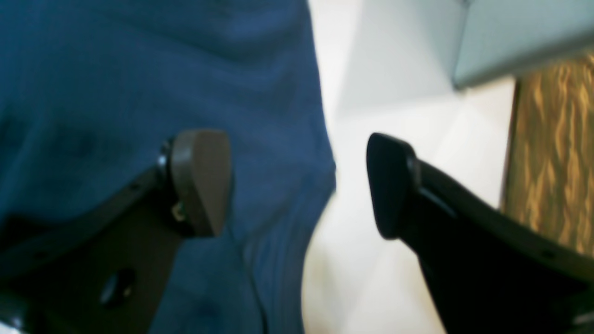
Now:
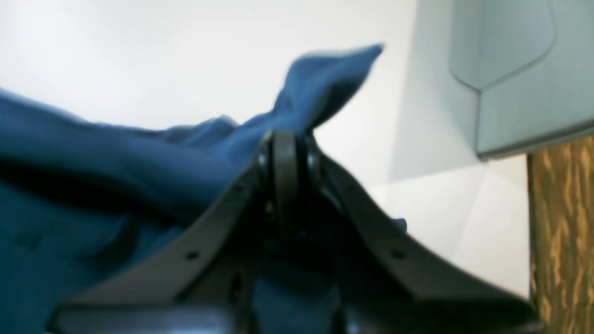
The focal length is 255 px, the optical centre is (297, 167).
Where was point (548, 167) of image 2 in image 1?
[539, 102]
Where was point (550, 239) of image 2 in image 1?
[529, 185]
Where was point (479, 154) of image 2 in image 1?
[454, 82]
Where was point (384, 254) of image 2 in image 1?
on the gripper
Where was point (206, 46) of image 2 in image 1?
out of view
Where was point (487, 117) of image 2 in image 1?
[469, 37]
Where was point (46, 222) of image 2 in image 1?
out of view
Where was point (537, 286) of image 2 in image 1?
hidden
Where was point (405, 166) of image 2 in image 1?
[355, 98]
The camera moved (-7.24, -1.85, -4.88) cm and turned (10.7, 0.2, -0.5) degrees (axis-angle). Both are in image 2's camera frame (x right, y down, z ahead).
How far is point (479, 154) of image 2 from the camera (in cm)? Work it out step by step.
Same point in image 1: (454, 82)
Lens distortion: small
With the camera's turn undone = (454, 82) rotated by (-10.7, -0.2, 0.5) degrees = (447, 134)
Shift in x = 447 - 479 = -32 px
Pixels from centre = 447 - 297 = 150 px
Depth = (focal length * move right - pixels from centre * move ahead) / shift = (255 * (-7.24) - 150 * (-4.88)) / (-32) = (-1846.2 - (-732)) / (-32) = -1114.2 / (-32) = 34.8 cm
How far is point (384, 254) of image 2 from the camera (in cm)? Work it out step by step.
Same point in image 1: it moves with the camera, so can't triangulate
Depth by eye ~ 5.8 cm
